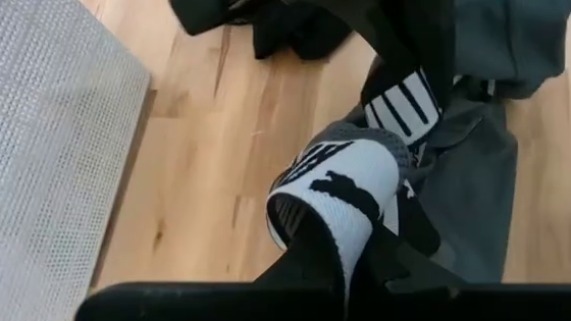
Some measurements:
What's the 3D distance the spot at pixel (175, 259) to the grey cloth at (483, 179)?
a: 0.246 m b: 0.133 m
a: 0.246 m
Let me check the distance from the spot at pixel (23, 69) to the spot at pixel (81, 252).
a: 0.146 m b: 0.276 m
a: 0.146 m
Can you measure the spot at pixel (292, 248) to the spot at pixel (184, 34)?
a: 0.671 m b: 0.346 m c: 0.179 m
b: 0.346 m
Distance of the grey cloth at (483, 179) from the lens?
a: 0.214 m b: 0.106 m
a: 0.214 m
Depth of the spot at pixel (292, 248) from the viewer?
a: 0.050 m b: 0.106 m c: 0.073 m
c: 0.073 m
